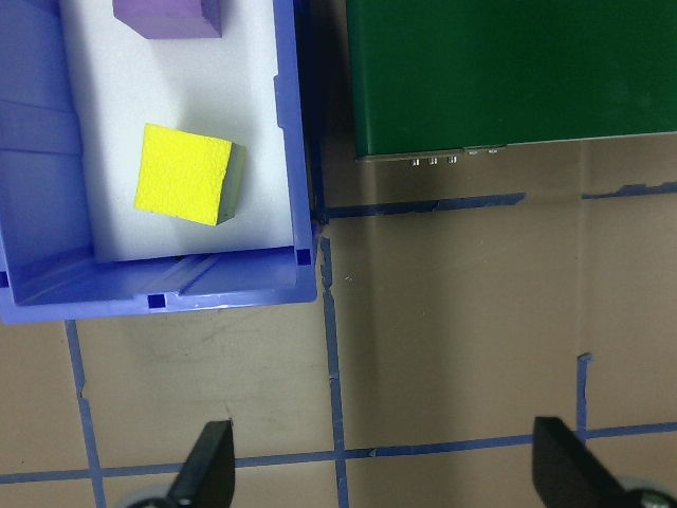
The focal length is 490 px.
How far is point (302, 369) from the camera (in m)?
0.468
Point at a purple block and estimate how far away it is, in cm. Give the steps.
Pixel: (167, 16)
Edges: (119, 20), (220, 20)
Span in the image = 220 - 119 = 101 px
Real span ≈ 7.1 cm
Distance from the camera = focal length · real span / span in the image = 490 · 7.1 / 101 = 34.4 cm
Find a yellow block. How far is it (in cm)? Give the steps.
Pixel: (188, 175)
Edges: (140, 166), (224, 184)
Span in the image = √((224 - 140)² + (184 - 166)²) = 86 px
Real span ≈ 5.9 cm
Distance from the camera = focal length · real span / span in the image = 490 · 5.9 / 86 = 33.6 cm
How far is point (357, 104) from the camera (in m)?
0.361
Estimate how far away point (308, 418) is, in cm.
47.7
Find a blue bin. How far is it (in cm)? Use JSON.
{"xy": [160, 291], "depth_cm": 30.8}
